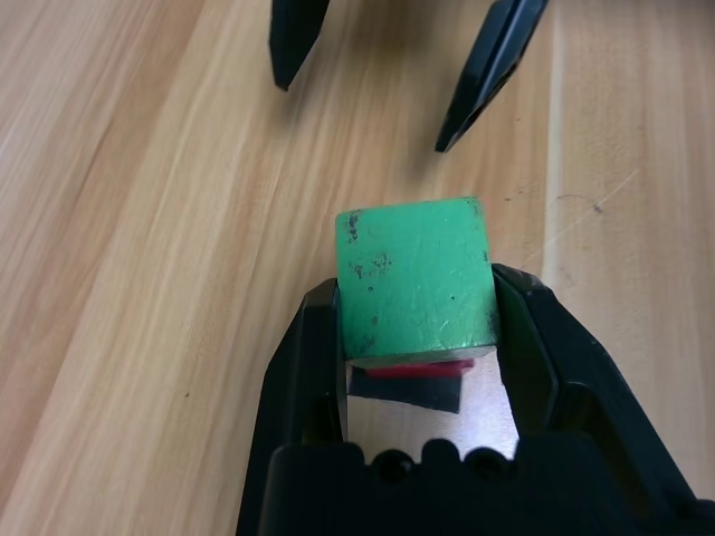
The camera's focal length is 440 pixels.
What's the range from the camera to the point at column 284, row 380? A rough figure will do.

Approx. 9 centimeters.

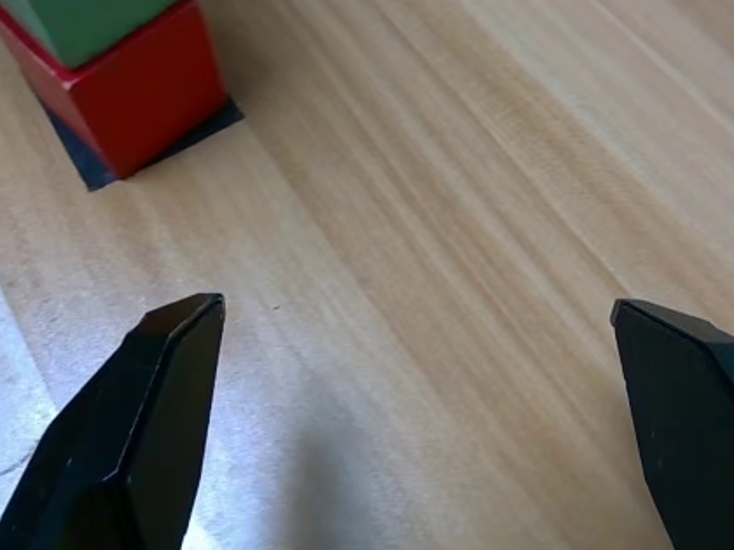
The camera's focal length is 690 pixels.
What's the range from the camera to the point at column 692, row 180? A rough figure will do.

Approx. 19 centimeters.

